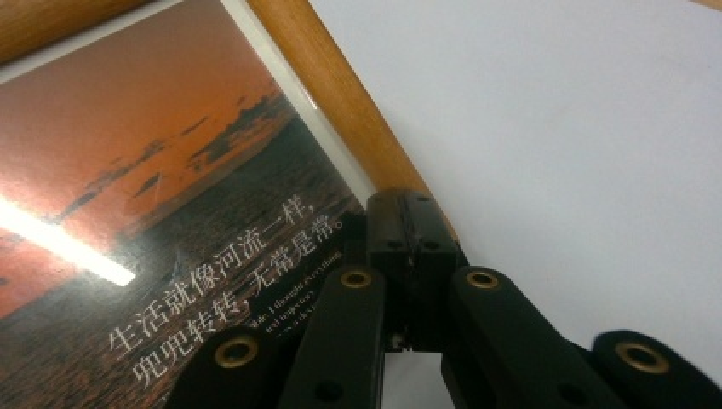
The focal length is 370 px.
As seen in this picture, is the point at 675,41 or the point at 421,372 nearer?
the point at 421,372

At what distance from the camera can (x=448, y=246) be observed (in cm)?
7.8

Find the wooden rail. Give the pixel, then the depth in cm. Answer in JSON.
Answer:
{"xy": [341, 94], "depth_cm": 13.2}

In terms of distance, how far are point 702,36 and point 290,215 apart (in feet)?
0.788

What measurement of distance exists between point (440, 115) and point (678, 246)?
0.106 m

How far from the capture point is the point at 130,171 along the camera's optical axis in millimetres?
110

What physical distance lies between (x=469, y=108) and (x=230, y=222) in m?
0.119

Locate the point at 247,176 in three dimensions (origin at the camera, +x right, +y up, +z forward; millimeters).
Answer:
(-37, 9, 121)

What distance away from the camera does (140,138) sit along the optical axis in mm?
114

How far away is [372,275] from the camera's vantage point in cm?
7.3

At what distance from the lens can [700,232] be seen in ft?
0.461

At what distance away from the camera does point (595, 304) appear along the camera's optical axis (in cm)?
12.7

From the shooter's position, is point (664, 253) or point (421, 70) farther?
point (421, 70)

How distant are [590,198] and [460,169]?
2.06 inches

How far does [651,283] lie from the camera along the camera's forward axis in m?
0.130

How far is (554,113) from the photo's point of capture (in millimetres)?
171

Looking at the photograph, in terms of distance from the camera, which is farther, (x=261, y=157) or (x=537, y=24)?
(x=537, y=24)

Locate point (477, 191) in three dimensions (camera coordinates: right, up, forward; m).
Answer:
(0.047, 0.005, 0.150)
